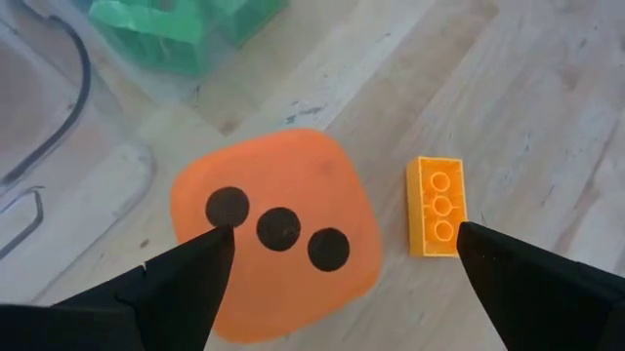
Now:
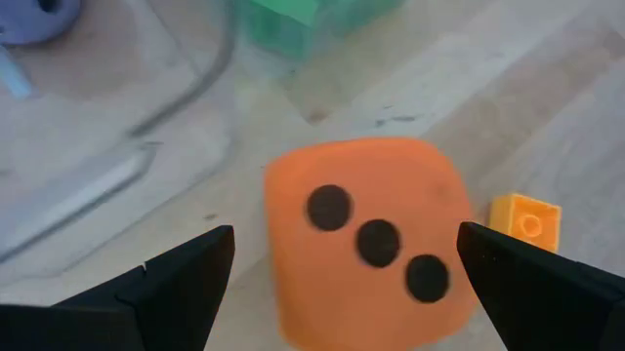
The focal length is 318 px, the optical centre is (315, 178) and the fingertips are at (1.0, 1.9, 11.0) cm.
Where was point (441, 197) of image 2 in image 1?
[328, 174]
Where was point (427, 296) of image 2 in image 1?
[332, 265]
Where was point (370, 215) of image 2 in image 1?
[266, 206]
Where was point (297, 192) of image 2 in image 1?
[196, 201]
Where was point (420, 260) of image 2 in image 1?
[320, 235]
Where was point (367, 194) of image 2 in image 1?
[260, 188]
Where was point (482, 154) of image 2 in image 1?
[390, 127]
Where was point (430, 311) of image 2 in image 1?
[337, 277]
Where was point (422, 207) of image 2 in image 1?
[313, 187]
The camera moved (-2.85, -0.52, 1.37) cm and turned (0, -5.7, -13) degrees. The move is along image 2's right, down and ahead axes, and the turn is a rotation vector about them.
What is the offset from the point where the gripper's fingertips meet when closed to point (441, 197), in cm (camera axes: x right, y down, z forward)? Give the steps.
Match in image 1: (328, 174)
Lens distortion: small
With the camera's turn undone = (328, 174) rotated by (0, 5.7, 13) degrees = (360, 181)
Disparity in x = 360 - 441 = -81 px
Pixels from centre = 360 - 315 = 45 px
Depth = (focal length · move right - pixels from centre · move ahead) / disparity = (318 · (-2.85) - 45 · 1.37) / (-81) = (-906.3 - 61.65) / (-81) = -967.95 / (-81) = 12.0 cm
Right of the camera = (x - centre x) · depth / focal length = (441 - 315) · 12.0 / 318 = 4.8 cm
Down from the camera = (y - centre y) · depth / focal length = (197 - 178) · 12.0 / 318 = 0.7 cm
Offset = (right, down, depth) - fingertips = (4.8, 0.7, 12.0) - (1.0, 1.9, 11.0) = (3.8, -1.2, 1.0) cm
If I closed now, would that point be between the fingertips? maybe
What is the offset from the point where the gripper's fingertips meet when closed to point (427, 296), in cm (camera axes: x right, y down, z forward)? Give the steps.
Match in image 1: (332, 265)
Lens distortion: small
With the camera's turn undone = (332, 265) rotated by (0, 5.7, 13) degrees = (343, 271)
Disparity in x = 343 - 427 = -84 px
Pixels from centre = 343 - 315 = 28 px
Depth = (focal length · move right - pixels from centre · move ahead) / disparity = (318 · (-2.85) - 28 · 1.37) / (-84) = (-906.3 - 38.36) / (-84) = -944.66 / (-84) = 11.2 cm
Right of the camera = (x - centre x) · depth / focal length = (427 - 315) · 11.2 / 318 = 3.9 cm
Down from the camera = (y - centre y) · depth / focal length = (296 - 178) · 11.2 / 318 = 4.2 cm
Offset = (right, down, depth) - fingertips = (3.9, 4.2, 11.2) - (1.0, 1.9, 11.0) = (2.9, 2.3, 0.2) cm
If I closed now, would that point be between the fingertips? no
